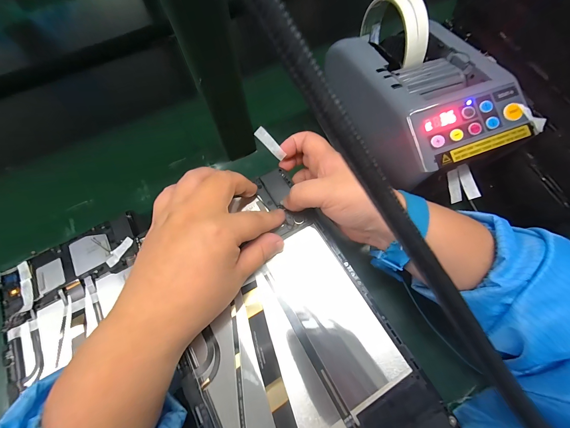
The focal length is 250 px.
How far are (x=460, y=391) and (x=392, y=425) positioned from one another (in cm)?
12.4

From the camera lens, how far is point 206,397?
0.168 m

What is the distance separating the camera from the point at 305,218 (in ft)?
0.713

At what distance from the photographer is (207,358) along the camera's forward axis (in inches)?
6.96

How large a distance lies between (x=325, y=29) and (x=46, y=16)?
113.0 centimetres

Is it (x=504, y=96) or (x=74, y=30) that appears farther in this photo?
(x=74, y=30)

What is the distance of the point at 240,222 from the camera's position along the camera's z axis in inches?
6.63

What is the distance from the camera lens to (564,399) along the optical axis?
172 millimetres

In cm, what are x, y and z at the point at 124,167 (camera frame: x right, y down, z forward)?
(-72.7, -21.2, 111.7)

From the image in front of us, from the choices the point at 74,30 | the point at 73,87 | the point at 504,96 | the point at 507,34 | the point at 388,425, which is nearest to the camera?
the point at 388,425

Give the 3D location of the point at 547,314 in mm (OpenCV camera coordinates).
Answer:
(183, 70, 172)

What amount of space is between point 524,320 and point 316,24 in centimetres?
66.7

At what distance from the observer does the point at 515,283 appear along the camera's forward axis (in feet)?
0.564

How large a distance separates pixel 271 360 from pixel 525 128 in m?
0.267

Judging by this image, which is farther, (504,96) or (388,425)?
(504,96)

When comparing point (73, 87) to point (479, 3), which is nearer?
point (479, 3)

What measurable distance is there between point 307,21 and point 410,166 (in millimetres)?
565

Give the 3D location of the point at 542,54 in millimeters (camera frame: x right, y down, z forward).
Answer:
(221, -136, 212)

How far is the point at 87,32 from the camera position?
3.511 ft

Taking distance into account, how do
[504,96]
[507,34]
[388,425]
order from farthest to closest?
[507,34], [504,96], [388,425]

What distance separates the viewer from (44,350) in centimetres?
23.8

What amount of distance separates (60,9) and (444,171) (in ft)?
4.914

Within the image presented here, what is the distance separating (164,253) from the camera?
0.155 meters
